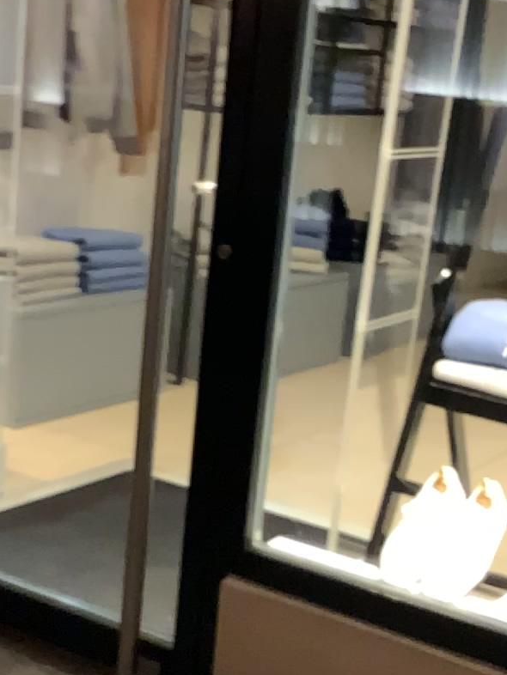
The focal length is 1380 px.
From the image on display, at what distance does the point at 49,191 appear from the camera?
485 cm

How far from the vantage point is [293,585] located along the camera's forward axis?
269 cm

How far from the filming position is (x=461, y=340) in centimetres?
295

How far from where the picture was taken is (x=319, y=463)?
477cm

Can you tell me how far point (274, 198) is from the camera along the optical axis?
259 centimetres
